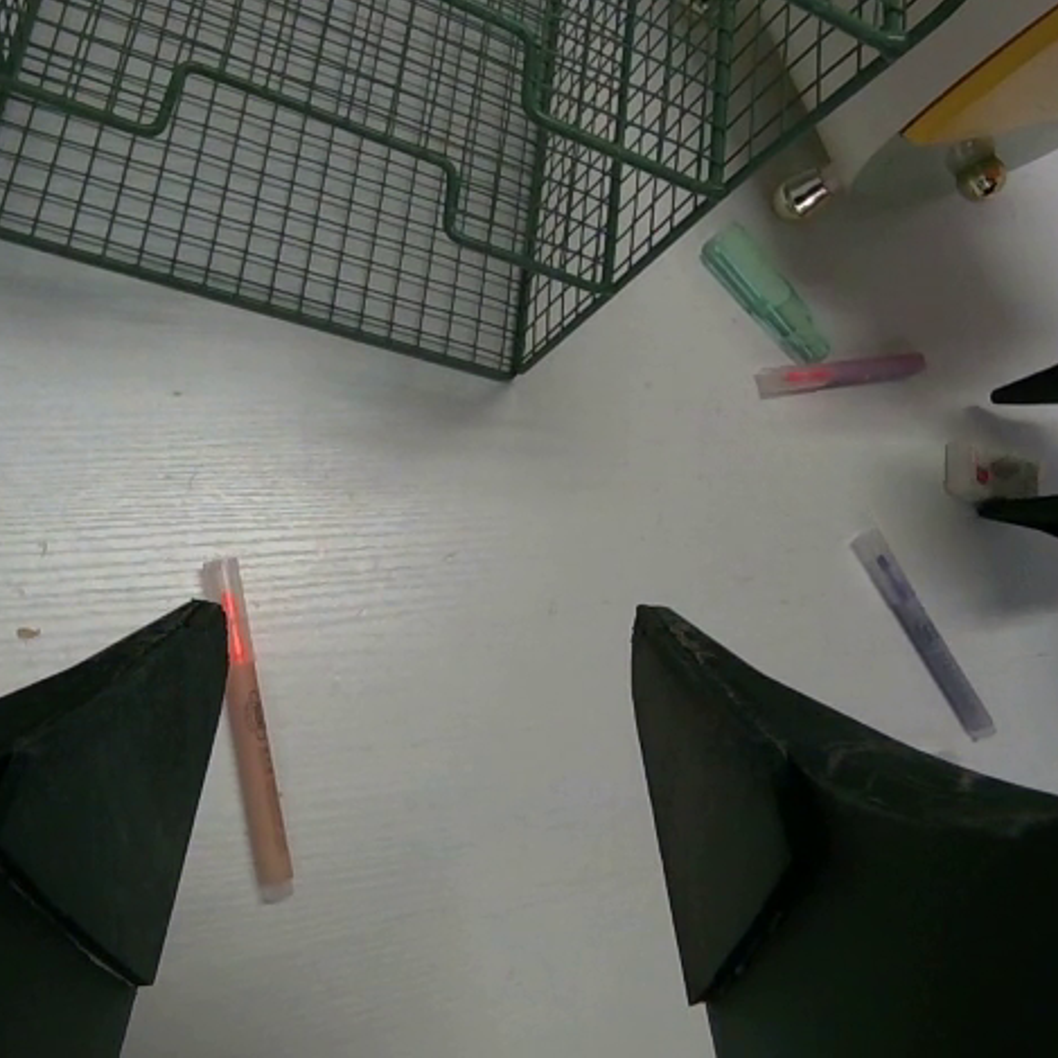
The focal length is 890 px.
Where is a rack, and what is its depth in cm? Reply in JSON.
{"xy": [64, 138], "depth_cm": 34.0}
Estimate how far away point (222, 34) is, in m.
0.378
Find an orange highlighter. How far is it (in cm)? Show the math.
Location: (219, 574)
Endpoints: (217, 559), (279, 899)
Size in the image = sqrt((279 - 217)^2 + (899 - 559)^2) = 346 px
Physical size ≈ 12.1 cm
Depth = focal length * physical size / size in the image = 890 * 12.1 / 346 = 31.1 cm
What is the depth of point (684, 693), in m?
0.113
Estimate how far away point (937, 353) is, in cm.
50.4
